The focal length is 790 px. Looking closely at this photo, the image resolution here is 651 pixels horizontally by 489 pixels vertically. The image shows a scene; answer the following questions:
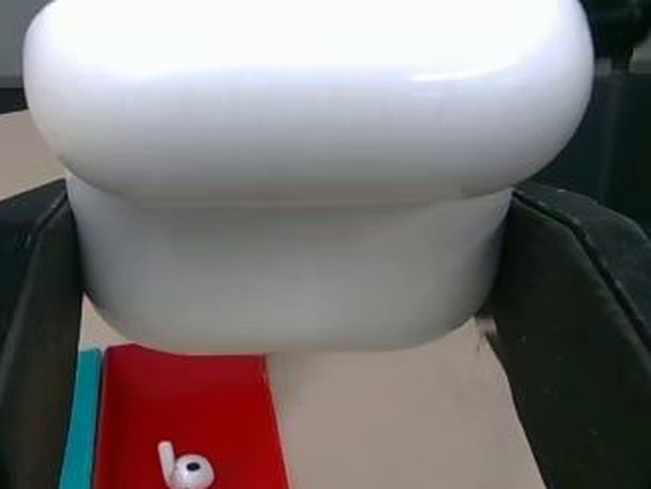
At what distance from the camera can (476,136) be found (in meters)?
0.07

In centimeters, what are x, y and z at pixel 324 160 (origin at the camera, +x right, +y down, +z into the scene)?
(0.0, -0.8, 7.1)

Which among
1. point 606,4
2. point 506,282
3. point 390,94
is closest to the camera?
point 390,94

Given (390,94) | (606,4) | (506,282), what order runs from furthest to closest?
1. (606,4)
2. (506,282)
3. (390,94)

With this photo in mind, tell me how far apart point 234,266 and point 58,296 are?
0.02 metres

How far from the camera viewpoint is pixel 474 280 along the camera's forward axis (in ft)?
0.30

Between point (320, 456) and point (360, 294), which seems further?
point (320, 456)

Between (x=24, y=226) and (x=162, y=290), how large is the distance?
1.7 cm

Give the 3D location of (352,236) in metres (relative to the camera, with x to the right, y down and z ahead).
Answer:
(0.003, -0.001, 0.085)

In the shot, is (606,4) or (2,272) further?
(606,4)

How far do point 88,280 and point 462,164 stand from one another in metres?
0.04

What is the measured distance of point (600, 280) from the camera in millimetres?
76

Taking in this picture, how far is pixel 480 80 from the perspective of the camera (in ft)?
0.23

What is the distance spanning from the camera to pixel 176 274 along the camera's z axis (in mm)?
86

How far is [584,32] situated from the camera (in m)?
0.08

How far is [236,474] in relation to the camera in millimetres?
317

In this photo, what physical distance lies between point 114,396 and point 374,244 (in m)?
0.28

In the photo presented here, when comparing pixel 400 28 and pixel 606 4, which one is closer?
pixel 400 28

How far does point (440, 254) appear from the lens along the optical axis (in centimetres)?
8.7

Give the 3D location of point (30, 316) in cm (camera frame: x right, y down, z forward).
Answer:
(-2.7, 0.7, 6.9)

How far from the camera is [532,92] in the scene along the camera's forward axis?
71 mm
